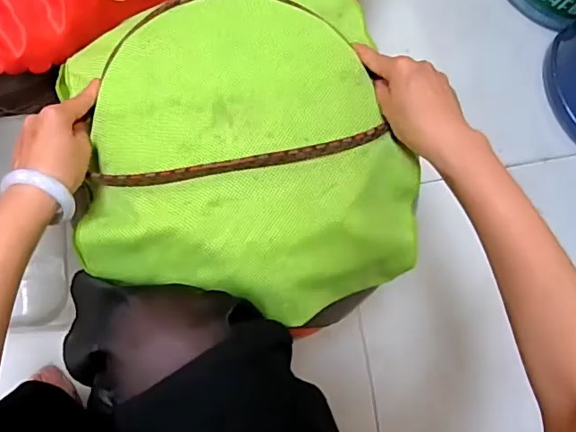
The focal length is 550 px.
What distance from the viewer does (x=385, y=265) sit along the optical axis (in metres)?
0.467

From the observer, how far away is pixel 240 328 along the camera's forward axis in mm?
362

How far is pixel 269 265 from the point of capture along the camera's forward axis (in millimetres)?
424

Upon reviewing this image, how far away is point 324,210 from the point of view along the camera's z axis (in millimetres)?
429

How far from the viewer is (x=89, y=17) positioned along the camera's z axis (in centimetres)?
50.8

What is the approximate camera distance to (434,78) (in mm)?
418

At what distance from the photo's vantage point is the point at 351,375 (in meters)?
0.796

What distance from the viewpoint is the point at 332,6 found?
0.503 m

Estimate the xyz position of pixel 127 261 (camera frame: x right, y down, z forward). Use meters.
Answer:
(-0.128, 0.036, 0.425)

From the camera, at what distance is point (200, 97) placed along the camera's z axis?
0.435m
